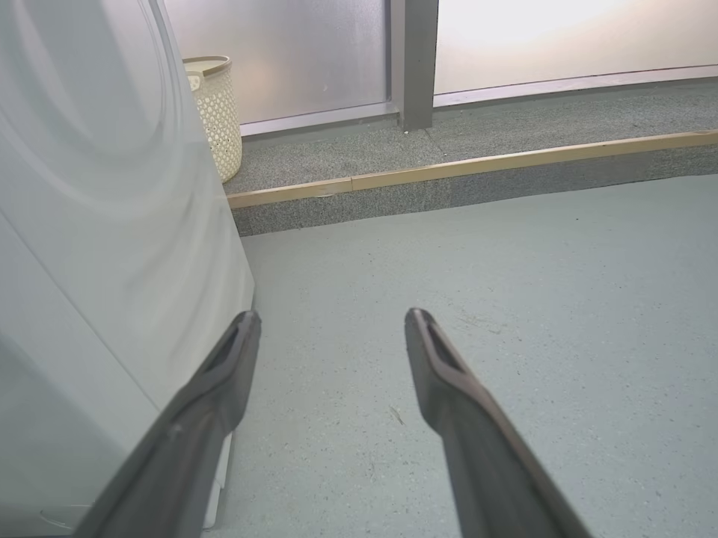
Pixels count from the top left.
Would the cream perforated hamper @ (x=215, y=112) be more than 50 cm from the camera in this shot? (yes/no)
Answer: Yes.
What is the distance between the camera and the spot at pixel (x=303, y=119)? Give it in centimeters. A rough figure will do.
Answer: Roughly 105 cm.
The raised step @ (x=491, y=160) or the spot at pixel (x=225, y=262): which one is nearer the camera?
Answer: The spot at pixel (x=225, y=262).
